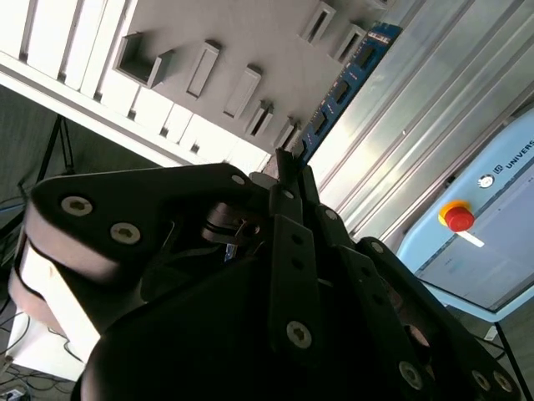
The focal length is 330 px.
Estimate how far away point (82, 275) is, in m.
0.07
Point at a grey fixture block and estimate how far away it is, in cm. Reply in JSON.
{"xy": [147, 73], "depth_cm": 32.8}
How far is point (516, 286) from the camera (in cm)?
46.4
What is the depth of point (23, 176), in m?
1.35
